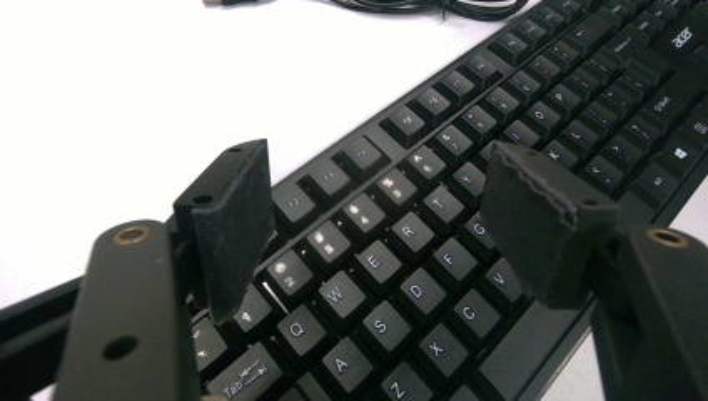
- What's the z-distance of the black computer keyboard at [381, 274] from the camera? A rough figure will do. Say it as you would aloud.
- five inches
